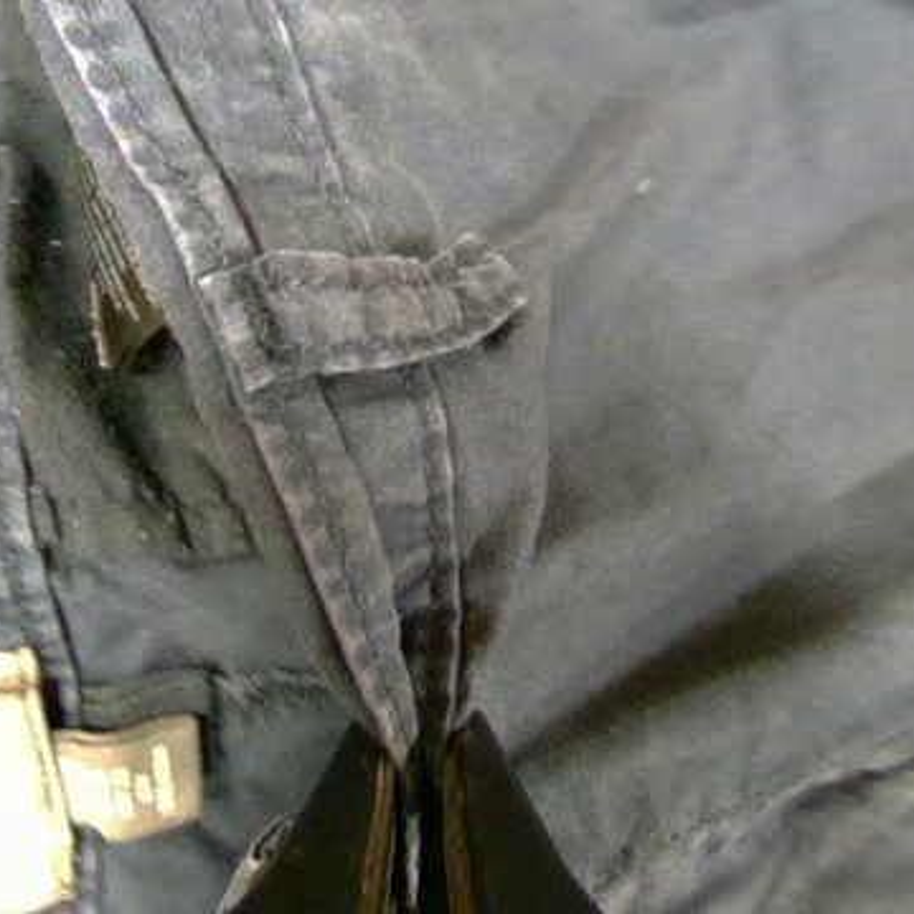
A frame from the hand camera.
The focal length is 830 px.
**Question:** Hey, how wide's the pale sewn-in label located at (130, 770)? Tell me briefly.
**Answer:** roughly 2.0 centimetres

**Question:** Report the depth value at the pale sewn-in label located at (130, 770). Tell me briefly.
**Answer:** Roughly 12.7 centimetres from the viewpoint.

